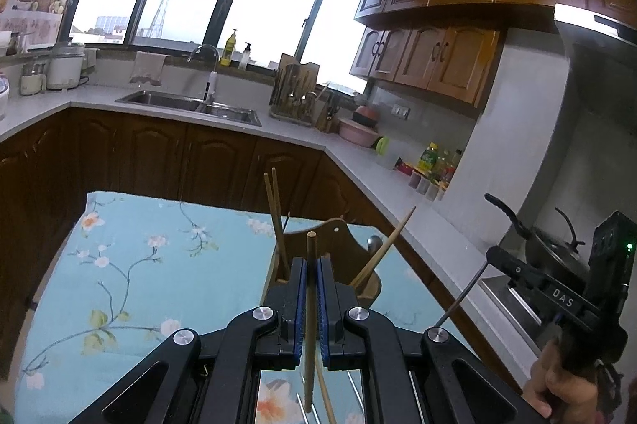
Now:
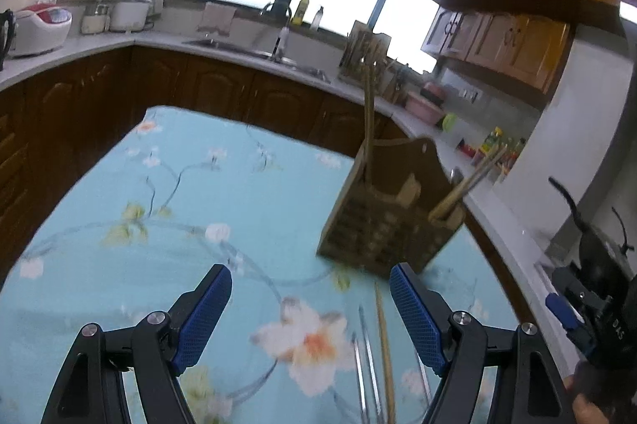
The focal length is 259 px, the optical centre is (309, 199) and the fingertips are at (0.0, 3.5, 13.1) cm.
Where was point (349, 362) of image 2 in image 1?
[297, 417]
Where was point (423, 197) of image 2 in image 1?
[342, 269]
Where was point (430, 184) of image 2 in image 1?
[347, 257]
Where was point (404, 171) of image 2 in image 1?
[318, 252]
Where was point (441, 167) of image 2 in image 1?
[356, 241]
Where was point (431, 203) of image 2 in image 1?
[350, 277]
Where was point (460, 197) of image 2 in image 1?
[376, 264]
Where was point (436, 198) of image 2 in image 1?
[355, 270]
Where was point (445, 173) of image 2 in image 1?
[362, 244]
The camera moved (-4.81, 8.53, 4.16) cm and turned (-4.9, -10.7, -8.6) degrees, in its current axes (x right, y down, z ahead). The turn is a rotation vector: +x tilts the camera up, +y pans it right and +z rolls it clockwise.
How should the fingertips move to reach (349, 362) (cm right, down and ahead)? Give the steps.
Same point in image 1: (297, 417)
Lens distortion: too large to triangulate
Depth ≈ 22.1 cm
Right of the camera ≈ 4.1 cm
Down from the camera ≈ 16.5 cm
From the fingertips = (right, down, depth) - fingertips = (4.1, 16.5, 22.1) - (0.0, 3.5, 13.1) = (4.1, 13.0, 9.0) cm
Would the fingertips close on that exact spot? no
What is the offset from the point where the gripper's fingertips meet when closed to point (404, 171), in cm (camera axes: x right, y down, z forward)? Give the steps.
Same point in image 1: (318, 252)
Lens distortion: small
With the camera's turn undone = (318, 252) rotated by (4.9, 10.7, 8.6) degrees = (360, 235)
Disparity in y = 235 - 171 = 64 px
Pixels from centre = 235 - 199 = 36 px
Depth = (focal length * move down - pixels from centre * move ahead) / disparity = (259 * 8.53 - 36 * 4.16) / 64 = (2209.27 - 149.76) / 64 = 2059.51 / 64 = 32.2 cm
Right of the camera ≈ 12.5 cm
Down from the camera ≈ -3.7 cm
From the fingertips = (right, down, depth) - fingertips = (12.5, -3.7, 32.2) - (0.0, 3.5, 13.1) = (12.5, -7.2, 19.1) cm
Would the fingertips close on that exact spot? no
